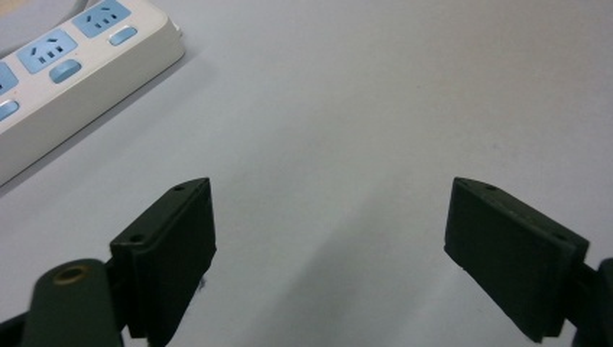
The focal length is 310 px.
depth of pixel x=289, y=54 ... 22 centimeters
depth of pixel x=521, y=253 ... 7 centimeters
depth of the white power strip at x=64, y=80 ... 19 centimeters
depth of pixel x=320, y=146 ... 18 centimeters
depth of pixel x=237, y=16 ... 25 centimeters
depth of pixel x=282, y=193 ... 17 centimeters
